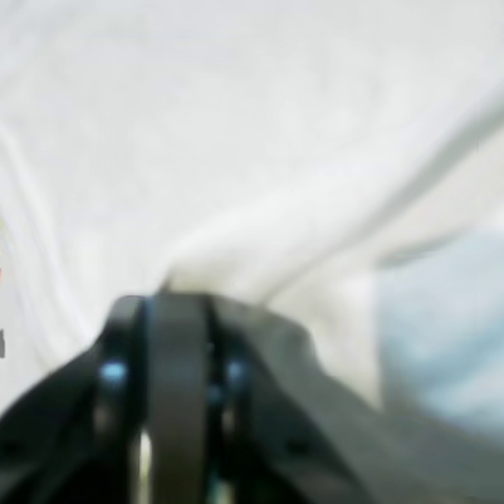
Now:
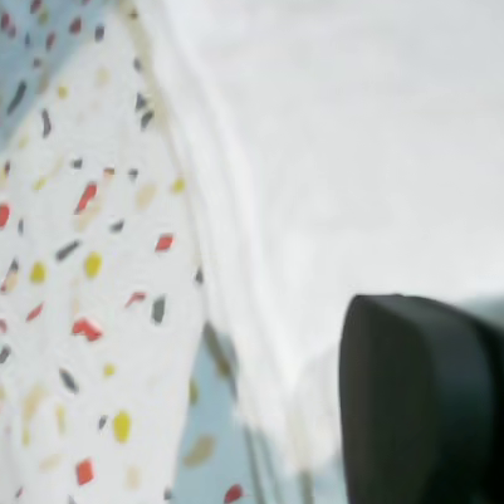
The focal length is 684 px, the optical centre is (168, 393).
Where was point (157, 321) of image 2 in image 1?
[1, 354]
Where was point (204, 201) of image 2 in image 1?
[10, 230]
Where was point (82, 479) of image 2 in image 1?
out of view
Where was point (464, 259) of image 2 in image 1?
[222, 211]
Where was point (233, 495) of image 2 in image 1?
out of view
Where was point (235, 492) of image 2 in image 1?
hidden
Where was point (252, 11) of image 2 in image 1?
[16, 41]
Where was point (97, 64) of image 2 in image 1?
out of view
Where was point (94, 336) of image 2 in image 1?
out of view
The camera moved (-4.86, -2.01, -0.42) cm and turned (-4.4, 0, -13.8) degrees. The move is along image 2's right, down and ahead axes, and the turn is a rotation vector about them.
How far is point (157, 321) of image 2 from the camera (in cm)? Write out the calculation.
Same point in image 1: (1, 354)
Lens distortion: small
Corrected for the turn = (1, 354) rotated by (4.4, 0, 13.8) degrees = (20, 262)
Shift in x = 20 − 157 = -137 px
Pixels from centre = 20 − 168 = -148 px
Depth = (focal length × move right − pixels from centre × move ahead) / shift = (684 × (-4.86) − (-148) × (-0.42)) / (-137) = (-3324.24 − 62.16) / (-137) = -3386.4 / (-137) = 24.7 cm
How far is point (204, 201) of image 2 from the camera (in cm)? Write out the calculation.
Same point in image 1: (10, 230)
Lens distortion: small
Corrected for the turn = (10, 230) rotated by (4.4, 0, 13.8) degrees = (57, 140)
Shift in x = 57 − 204 = -147 px
Pixels from centre = 57 − 168 = -111 px
Depth = (focal length × move right − pixels from centre × move ahead) / shift = (684 × (-4.86) − (-111) × (-0.42)) / (-147) = (-3324.24 − 46.62) / (-147) = -3370.86 / (-147) = 22.9 cm
